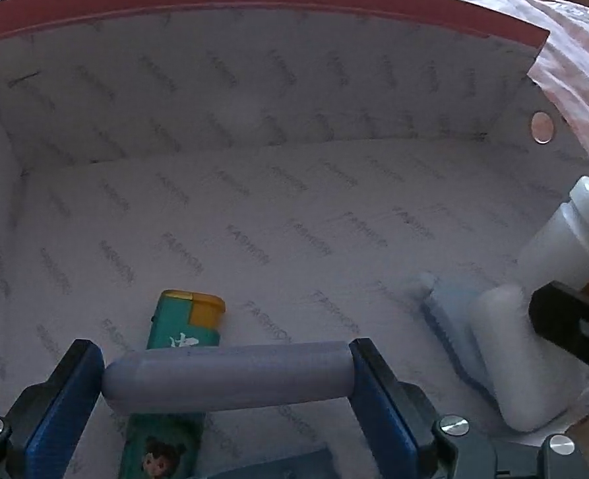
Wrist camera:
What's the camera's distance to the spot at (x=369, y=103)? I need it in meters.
That's 0.194 meters.
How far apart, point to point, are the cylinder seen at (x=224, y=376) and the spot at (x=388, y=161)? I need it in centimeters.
They're about 15.0 centimeters apart.
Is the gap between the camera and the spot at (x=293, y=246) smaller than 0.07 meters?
no
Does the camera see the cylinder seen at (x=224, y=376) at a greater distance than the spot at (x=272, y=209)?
no
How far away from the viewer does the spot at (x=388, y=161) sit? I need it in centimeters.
The depth is 20.9 centimeters.
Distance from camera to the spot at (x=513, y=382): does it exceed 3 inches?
yes
